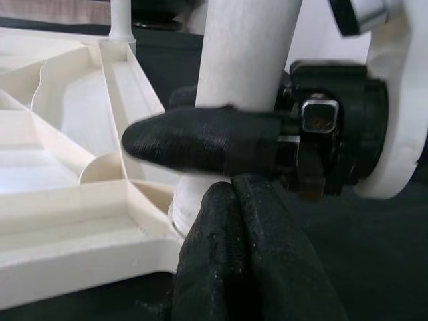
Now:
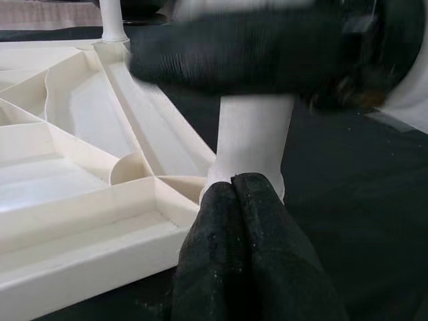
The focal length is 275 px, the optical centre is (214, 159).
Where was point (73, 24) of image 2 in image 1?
[89, 21]
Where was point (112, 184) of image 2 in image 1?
[82, 182]
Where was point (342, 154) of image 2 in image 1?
hidden
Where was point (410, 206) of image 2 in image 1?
[395, 243]
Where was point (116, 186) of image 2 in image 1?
[85, 185]
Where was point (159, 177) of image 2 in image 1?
[132, 181]
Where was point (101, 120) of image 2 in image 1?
[91, 116]
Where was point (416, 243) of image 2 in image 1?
[396, 282]
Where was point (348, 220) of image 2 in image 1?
[327, 249]
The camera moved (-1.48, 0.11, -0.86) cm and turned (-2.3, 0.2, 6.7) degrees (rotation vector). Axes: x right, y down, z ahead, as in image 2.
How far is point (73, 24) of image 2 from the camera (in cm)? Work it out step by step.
Same point in image 1: (89, 21)
Lens distortion: small
Corrected for the turn = (89, 21) rotated by (2.3, -0.2, -6.7) degrees = (69, 23)
Parallax in x = 69 - 73 = -4 px, too small to triangulate
Depth by eye ~ 113.0 cm
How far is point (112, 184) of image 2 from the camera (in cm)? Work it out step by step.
Same point in image 1: (82, 182)
Lens distortion: small
Corrected for the turn = (82, 182) rotated by (2.3, -0.2, -6.7) degrees = (84, 186)
Parallax in x = 84 - 112 = -28 px
Pixels from centre = 84 - 214 = -130 px
Depth = (focal length * move right - pixels from centre * move ahead) / parallax = (275 * (-1.48) - (-130) * (-0.86)) / (-28) = (-407 - 111.8) / (-28) = -518.8 / (-28) = 18.5 cm
